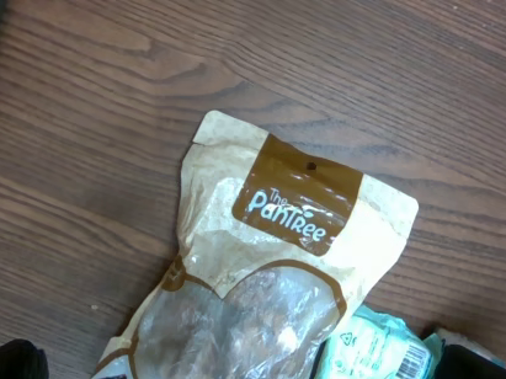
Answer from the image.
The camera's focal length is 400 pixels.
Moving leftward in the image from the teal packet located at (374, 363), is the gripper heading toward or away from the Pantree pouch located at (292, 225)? toward
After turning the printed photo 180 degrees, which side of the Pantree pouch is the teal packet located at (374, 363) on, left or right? left
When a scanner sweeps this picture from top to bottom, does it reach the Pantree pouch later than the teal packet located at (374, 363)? no
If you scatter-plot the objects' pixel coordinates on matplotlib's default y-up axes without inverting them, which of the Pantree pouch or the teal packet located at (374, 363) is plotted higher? the teal packet
